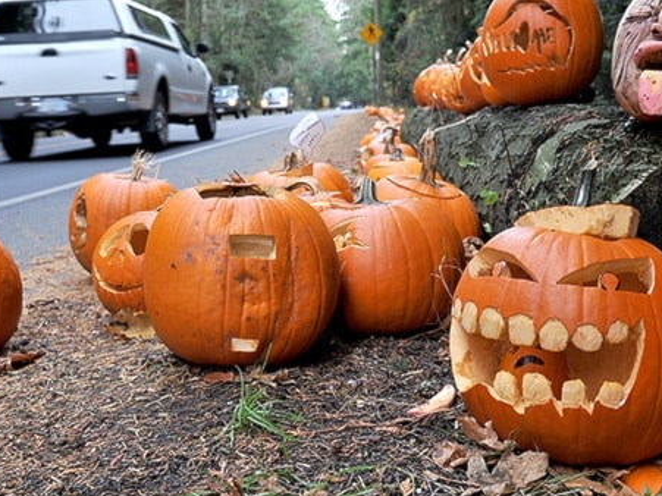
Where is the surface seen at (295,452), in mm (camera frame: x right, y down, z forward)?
(-96, 570, 2039)

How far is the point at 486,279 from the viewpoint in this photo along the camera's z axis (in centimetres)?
204

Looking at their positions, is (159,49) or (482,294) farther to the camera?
(159,49)

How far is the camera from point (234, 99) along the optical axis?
118ft

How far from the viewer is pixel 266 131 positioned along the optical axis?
63.7 ft

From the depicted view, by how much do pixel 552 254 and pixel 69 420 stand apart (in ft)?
5.33

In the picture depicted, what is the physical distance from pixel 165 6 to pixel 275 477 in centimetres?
5076

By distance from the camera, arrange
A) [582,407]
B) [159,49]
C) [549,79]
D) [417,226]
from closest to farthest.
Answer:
[582,407] → [417,226] → [549,79] → [159,49]

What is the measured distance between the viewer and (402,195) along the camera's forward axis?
11.9ft

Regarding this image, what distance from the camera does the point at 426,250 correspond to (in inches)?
121

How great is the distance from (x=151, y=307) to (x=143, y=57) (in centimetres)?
876

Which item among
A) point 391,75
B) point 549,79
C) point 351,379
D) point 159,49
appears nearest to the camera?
point 351,379

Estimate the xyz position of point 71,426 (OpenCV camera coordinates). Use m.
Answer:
(-0.83, 0.57, 2.37)

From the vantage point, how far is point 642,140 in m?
2.69

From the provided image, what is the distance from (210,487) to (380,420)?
0.59 meters

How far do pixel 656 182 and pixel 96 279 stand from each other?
249 cm

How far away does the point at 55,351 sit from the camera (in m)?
3.23

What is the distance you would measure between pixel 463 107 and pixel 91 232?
11.7 ft

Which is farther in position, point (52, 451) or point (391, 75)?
point (391, 75)

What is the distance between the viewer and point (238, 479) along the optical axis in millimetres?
1890

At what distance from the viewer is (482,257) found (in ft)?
7.04

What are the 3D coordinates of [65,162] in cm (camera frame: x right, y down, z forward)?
(-406, -133, 1117)

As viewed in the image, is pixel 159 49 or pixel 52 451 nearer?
pixel 52 451
